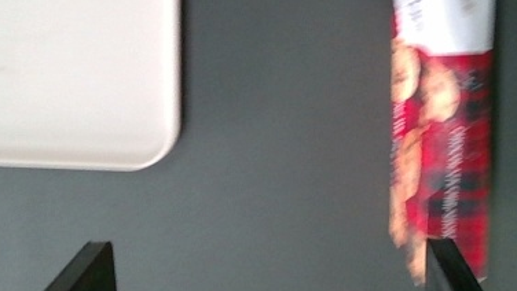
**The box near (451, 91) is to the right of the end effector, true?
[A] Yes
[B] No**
A

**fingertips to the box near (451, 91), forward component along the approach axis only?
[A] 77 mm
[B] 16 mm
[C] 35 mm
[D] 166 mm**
D

